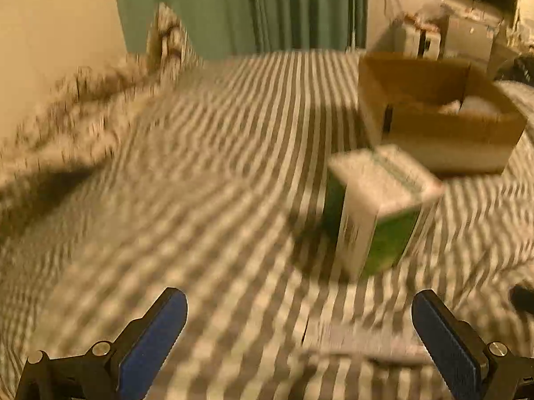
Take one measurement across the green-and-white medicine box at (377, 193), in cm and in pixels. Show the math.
Real size ≈ 10.8 cm
Edge pixels: (359, 150), (404, 255)
Size in pixels = √((404 − 359)² + (255 − 150)²) = 114 px
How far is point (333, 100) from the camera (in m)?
0.477
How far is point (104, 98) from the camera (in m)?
0.489
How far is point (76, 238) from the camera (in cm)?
29.0
